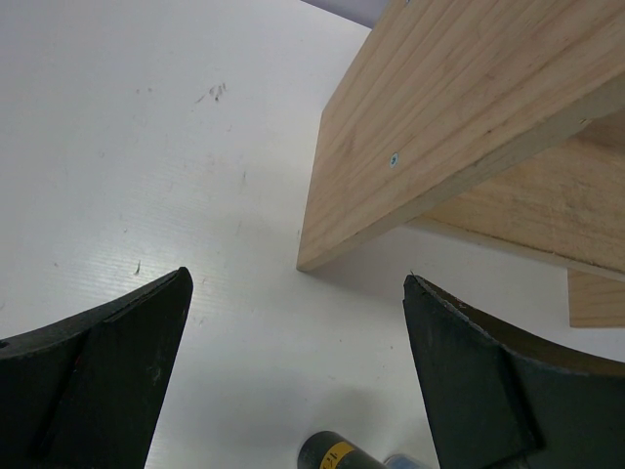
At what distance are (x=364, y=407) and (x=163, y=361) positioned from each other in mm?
327

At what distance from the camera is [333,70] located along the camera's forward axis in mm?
487

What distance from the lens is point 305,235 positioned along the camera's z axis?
1.333 feet

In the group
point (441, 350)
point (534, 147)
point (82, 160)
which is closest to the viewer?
point (441, 350)

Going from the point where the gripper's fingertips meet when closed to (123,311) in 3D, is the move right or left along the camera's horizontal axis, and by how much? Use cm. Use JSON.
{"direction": "left", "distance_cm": 4.3}

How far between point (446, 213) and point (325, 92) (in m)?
0.308

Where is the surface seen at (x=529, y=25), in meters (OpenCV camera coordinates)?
(0.082, -0.079, 0.141)

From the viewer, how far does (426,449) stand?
40.9 centimetres

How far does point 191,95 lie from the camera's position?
0.423 m

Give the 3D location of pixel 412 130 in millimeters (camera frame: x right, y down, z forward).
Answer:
(58, -61, 217)

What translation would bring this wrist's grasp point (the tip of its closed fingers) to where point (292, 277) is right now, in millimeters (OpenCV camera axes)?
(-14, 25, 260)

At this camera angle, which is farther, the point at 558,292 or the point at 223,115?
the point at 558,292

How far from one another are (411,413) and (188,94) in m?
0.428

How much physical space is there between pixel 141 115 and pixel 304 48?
0.219 meters

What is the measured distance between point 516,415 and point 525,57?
0.421ft

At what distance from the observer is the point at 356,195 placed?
0.280m

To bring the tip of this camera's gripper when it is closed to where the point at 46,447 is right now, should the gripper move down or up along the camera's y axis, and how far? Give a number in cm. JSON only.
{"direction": "down", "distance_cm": 2.2}

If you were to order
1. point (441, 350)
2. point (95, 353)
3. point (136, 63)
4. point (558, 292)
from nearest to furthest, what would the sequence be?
point (95, 353), point (441, 350), point (136, 63), point (558, 292)

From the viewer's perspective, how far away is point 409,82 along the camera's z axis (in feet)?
0.773

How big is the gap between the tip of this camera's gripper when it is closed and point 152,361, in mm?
58

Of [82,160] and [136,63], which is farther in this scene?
[136,63]

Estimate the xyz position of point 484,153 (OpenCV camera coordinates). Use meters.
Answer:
(0.068, -0.033, 0.149)

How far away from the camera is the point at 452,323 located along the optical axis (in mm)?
99

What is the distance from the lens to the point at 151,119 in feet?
1.325

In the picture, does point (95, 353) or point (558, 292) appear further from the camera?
point (558, 292)

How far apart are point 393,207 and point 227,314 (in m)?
0.230

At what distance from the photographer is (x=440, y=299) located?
113 millimetres
